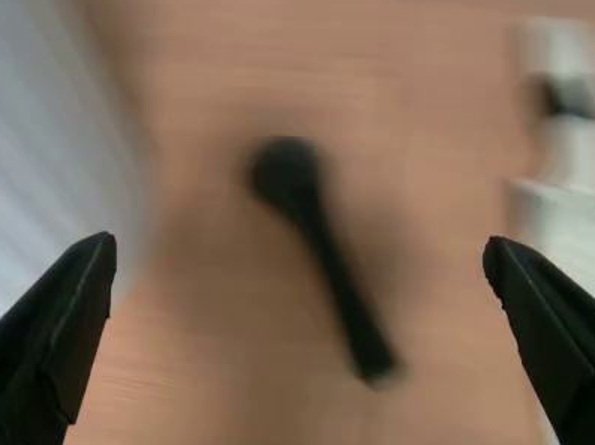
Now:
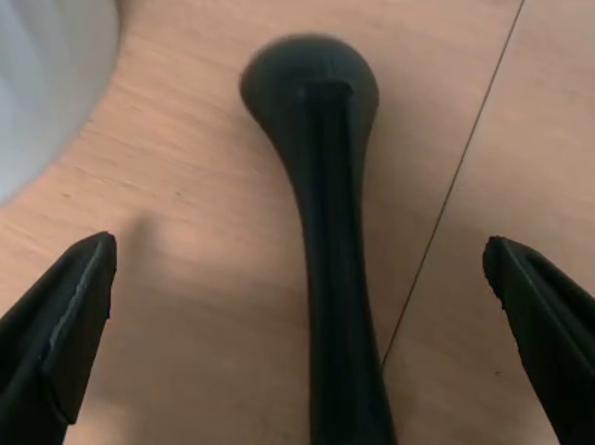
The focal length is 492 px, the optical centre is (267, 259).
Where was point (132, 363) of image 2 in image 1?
[230, 370]
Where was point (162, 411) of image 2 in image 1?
[258, 392]
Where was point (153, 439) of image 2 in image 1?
[259, 410]
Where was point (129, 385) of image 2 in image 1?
[233, 384]
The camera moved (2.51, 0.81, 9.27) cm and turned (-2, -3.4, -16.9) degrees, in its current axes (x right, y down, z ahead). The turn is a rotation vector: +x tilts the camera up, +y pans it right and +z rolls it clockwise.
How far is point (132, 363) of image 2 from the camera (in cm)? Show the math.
In image 1: (230, 370)
Lens distortion: small
Corrected for the turn = (230, 370) rotated by (2, 3.4, 16.9) degrees = (231, 341)
Disparity in x = 231 − 132 = 99 px
Pixels from centre = 231 − 267 = -36 px
Depth = (focal length × move right − pixels from centre × move ahead) / disparity = (492 × 2.51 − (-36) × 9.27) / 99 = (1234.92 − (-333.72)) / 99 = 1568.64 / 99 = 15.8 cm
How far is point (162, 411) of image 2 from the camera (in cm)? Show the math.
In image 1: (258, 392)
Lens distortion: small
Corrected for the turn = (258, 392) rotated by (2, 3.4, 16.9) degrees = (251, 370)
Disparity in x = 251 − 162 = 89 px
Pixels from centre = 251 − 267 = -16 px
Depth = (focal length × move right − pixels from centre × move ahead) / disparity = (492 × 2.51 − (-16) × 9.27) / 89 = (1234.92 − (-148.32)) / 89 = 1383.24 / 89 = 15.5 cm
